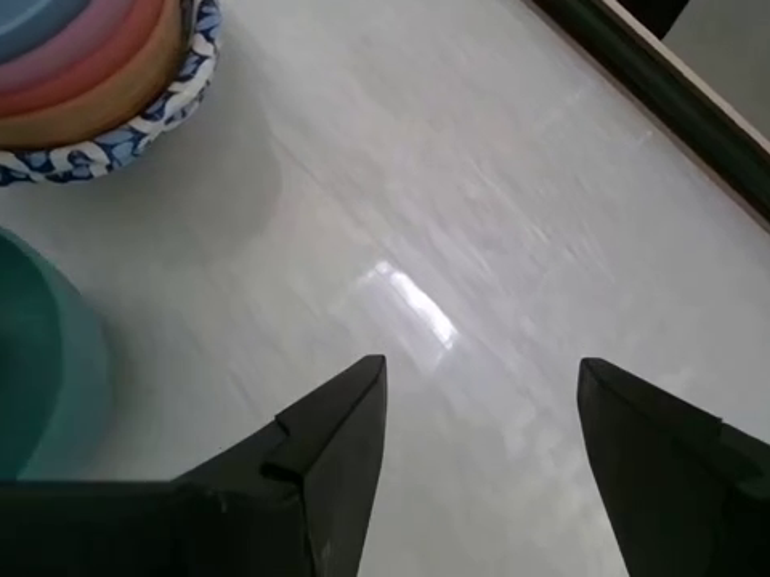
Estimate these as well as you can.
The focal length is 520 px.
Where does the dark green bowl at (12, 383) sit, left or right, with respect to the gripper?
left
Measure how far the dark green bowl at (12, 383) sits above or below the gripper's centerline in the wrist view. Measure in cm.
down: 7.8 cm
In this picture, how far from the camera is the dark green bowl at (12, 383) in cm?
25.8 cm
